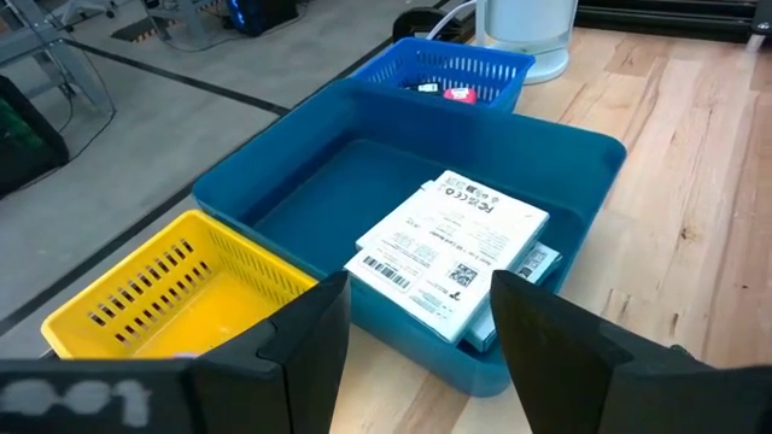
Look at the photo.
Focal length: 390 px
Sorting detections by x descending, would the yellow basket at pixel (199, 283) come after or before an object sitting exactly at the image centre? after
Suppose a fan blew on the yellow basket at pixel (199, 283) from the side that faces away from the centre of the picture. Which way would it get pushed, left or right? right
